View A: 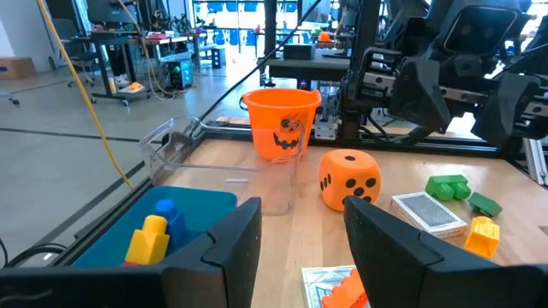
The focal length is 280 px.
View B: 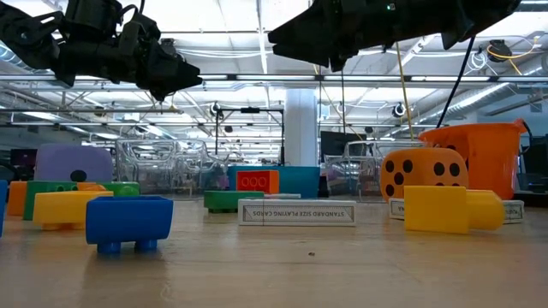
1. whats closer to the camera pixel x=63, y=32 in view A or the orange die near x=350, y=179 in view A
The orange die near x=350, y=179 in view A
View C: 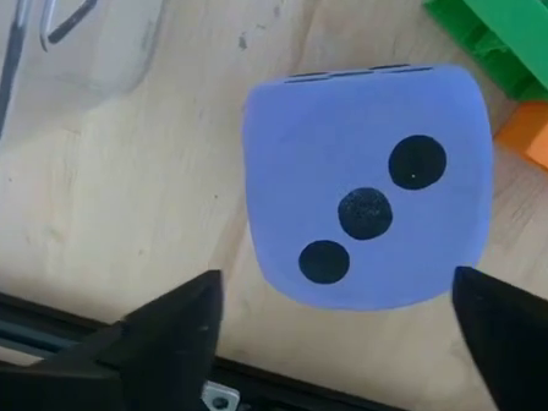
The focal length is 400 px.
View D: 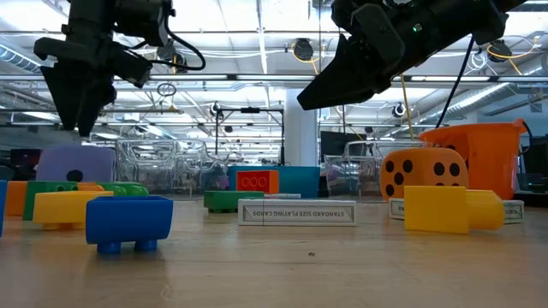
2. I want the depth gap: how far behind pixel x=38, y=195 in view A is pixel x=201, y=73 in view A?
Approximately 3654 mm
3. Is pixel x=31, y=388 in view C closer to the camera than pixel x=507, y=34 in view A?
Yes
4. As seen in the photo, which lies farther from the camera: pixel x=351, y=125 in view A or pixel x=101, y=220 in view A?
Pixel x=351, y=125 in view A
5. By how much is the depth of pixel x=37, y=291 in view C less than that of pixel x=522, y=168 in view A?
341 mm
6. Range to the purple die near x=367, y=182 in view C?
Approximately 117 mm
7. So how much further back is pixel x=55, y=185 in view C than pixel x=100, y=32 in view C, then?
Approximately 34 mm
